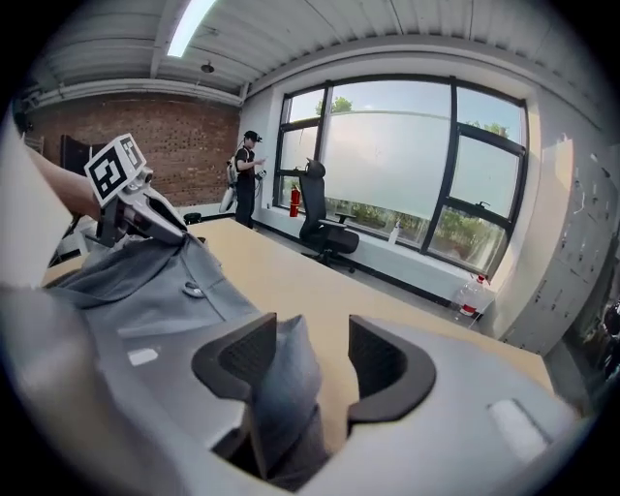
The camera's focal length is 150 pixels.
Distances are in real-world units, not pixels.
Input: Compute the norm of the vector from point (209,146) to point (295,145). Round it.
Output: 1.7 m
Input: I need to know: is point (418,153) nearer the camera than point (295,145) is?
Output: Yes
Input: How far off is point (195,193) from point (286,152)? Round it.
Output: 1.9 m
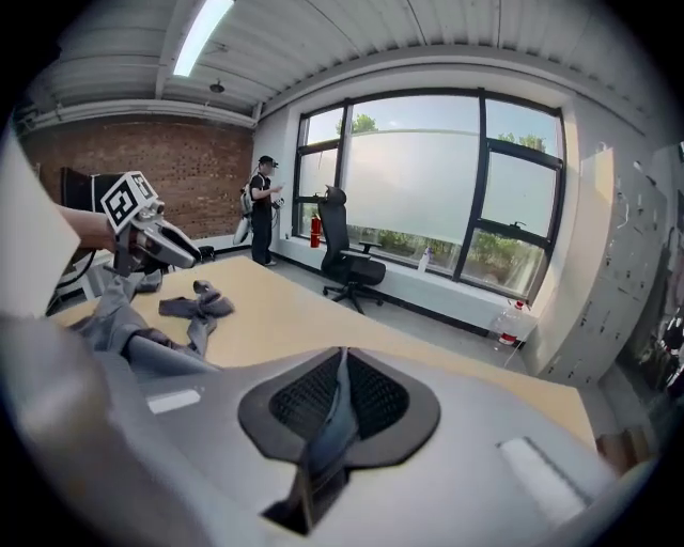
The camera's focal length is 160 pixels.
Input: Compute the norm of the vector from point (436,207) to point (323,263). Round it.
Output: 1.3 m
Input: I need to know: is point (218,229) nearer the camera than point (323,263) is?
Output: No
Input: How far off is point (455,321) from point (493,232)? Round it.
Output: 1.0 m
